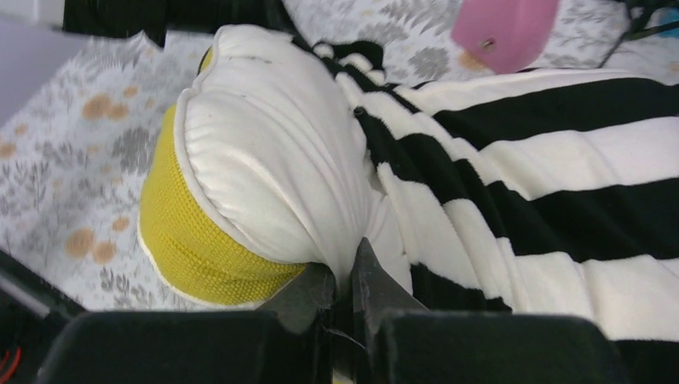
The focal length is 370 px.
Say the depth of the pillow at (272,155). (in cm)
Approximately 11 cm.
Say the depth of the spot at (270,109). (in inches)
About 5 in.
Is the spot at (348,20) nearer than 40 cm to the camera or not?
No
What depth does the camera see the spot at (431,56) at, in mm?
Estimated at 524 mm.
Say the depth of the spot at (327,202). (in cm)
12 cm, roughly.
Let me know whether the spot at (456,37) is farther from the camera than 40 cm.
Yes
